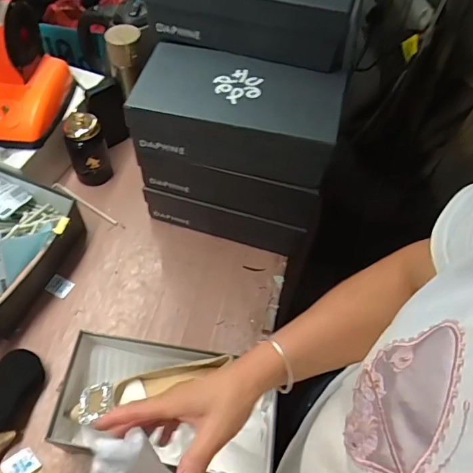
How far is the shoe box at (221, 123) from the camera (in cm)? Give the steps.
Edges: (128, 96), (338, 132)
True size ~ 32.5 cm
Apparent size = sqrt((338 - 128)**2 + (132 - 96)**2) = 213 px
Focal length ~ 430 px
Depth = focal length * true size / apparent size = 430 * 32.5 / 213 = 65.6 cm
